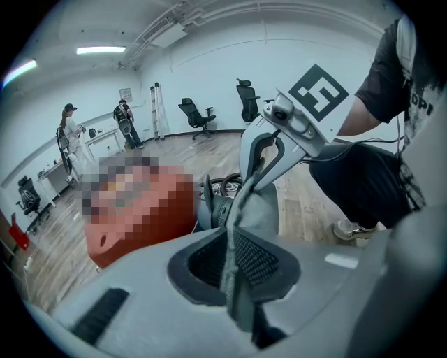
Determine whether the surface at (177, 126) is located at a distance greater than 6.2 m from the camera. (Y/N) -> N
Next: the surface at (213, 159) or the surface at (137, 139), which is closer to the camera? -> the surface at (213, 159)
What's the camera's distance to the surface at (221, 105)? -> ~2.32 m
Has the surface at (209, 111) got more than 5 m of space between it and the camera? (Y/N) -> N
I'd like to know the distance between the surface at (209, 111) and the surface at (137, 139). -> ~2.36 m
Straight-line distance, the surface at (197, 101) to the surface at (213, 159)? -> ~2.23 m
